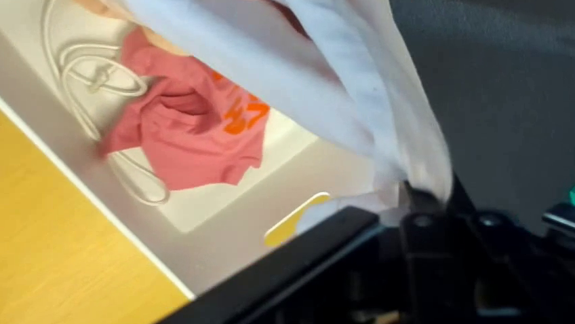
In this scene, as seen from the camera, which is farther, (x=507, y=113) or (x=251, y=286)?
(x=507, y=113)

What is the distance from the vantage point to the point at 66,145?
19.61 inches

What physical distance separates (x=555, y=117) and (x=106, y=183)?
6.538 ft

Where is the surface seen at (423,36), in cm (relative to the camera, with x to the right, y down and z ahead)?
(44.3, -41.0, 157.6)

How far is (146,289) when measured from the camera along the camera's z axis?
712 mm

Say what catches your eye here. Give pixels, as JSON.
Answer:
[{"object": "cloth", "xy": [346, 62]}, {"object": "looped white cord", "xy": [97, 81]}]

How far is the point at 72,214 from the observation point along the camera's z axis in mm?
628

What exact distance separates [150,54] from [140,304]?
35.7 cm

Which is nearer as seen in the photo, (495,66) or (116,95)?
(116,95)

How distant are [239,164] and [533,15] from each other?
1.559 m

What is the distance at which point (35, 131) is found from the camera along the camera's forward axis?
428 mm

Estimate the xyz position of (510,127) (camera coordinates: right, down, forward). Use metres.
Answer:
(0.899, -0.139, 1.916)

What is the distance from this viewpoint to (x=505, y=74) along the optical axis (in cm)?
178.4

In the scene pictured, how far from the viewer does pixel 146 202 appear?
2.115 feet

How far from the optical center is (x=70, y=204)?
62.2 centimetres

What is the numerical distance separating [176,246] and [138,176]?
0.101 meters

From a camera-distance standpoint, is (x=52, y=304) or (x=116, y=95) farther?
(x=52, y=304)

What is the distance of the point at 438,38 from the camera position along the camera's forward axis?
62.98 inches
